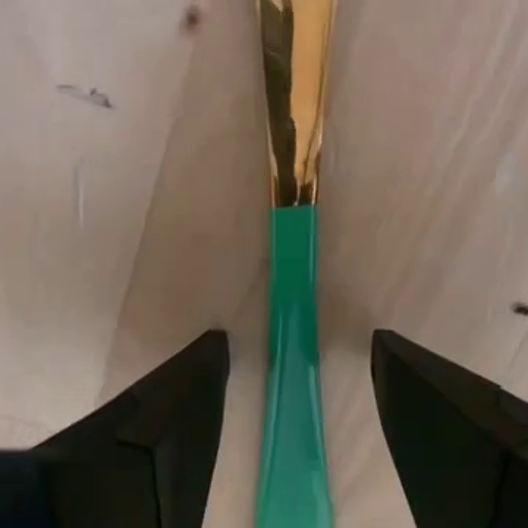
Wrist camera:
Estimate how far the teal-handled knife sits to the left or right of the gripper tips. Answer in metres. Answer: Left: 0.002 m
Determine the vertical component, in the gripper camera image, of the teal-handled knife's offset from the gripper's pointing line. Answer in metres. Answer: Down: 0.034 m
